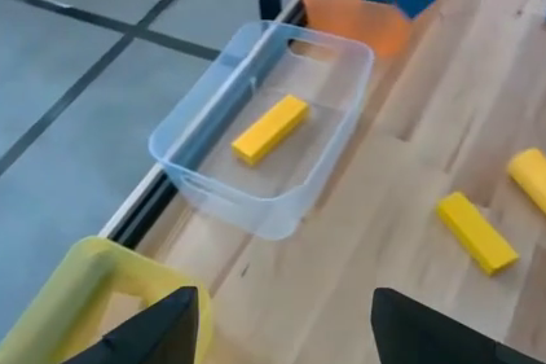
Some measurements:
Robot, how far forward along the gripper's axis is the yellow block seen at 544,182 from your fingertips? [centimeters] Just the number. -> 25.4
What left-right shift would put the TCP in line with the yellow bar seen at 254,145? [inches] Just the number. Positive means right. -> -0.5
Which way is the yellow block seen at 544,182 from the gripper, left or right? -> right
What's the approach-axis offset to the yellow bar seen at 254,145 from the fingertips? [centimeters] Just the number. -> 33.6
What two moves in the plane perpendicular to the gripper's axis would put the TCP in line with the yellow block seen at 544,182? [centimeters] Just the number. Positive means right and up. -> 23.6, -2.3
